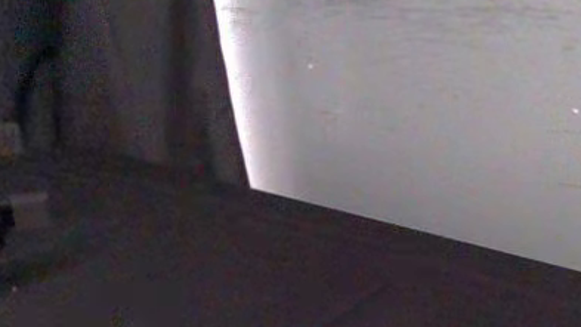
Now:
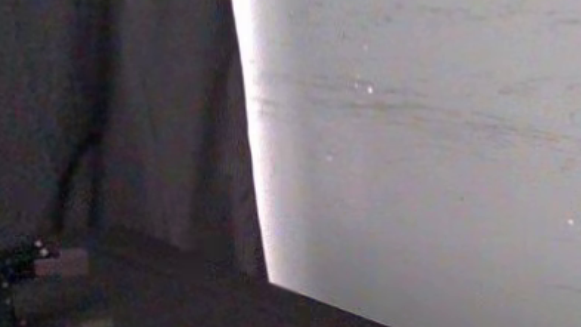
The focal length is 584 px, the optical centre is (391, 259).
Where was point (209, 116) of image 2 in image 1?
[175, 23]
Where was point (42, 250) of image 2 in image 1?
out of view
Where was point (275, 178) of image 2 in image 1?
[254, 95]
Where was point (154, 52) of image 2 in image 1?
out of view
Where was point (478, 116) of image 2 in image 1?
out of view
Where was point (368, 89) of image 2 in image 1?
out of view
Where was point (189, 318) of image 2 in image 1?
[156, 224]
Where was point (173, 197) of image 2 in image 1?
[144, 117]
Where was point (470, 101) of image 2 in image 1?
out of view
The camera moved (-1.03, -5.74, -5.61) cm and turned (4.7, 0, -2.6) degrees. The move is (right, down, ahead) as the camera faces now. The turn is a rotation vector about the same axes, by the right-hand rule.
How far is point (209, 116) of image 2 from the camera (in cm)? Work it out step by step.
Same point in image 1: (175, 23)
Lens distortion: small
Without the rotation = (175, 23) rotated by (-4.7, 0, 2.6) degrees = (191, 68)
Disparity in y = 68 − 116 = -48 px
Pixels from centre = 68 − 259 = -191 px
Depth = (focal length × move down − pixels from centre × move ahead) / disparity = (584 × (-5.74) − (-191) × (-5.61)) / (-48) = (-3352.16 − 1071.51) / (-48) = -4423.67 / (-48) = 92.2 cm
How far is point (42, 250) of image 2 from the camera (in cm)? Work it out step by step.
Same point in image 1: out of view, so can't triangulate
Depth ≈ 40.7 cm
